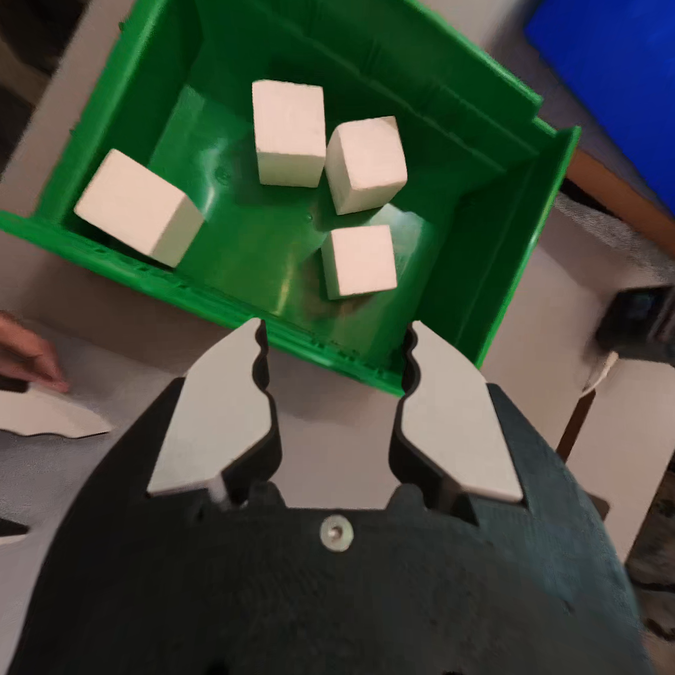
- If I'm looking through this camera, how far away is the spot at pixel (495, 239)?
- 8.6 inches
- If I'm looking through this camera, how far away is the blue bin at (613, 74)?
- 8.9 inches
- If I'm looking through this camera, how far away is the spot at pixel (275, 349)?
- 10.2 inches
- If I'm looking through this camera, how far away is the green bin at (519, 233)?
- 7.8 inches
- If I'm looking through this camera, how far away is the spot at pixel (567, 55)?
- 9.3 inches
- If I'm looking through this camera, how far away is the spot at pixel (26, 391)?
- 6.2 inches
